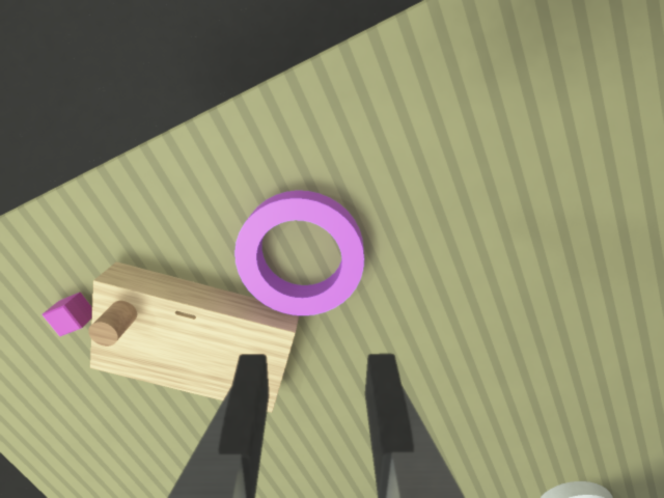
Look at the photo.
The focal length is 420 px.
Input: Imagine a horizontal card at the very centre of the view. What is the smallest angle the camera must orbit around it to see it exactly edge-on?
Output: 66°
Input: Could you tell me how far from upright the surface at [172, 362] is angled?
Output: 90°
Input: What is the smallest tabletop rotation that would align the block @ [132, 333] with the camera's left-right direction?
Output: 15°
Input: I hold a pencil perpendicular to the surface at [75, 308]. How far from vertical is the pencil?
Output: 89°
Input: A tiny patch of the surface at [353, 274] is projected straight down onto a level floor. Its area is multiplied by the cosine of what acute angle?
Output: 0°
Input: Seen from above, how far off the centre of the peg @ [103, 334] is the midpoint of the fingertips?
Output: 0.23 m
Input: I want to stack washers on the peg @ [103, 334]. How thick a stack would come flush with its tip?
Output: 0.03 m
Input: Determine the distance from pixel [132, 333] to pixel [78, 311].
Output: 0.07 m
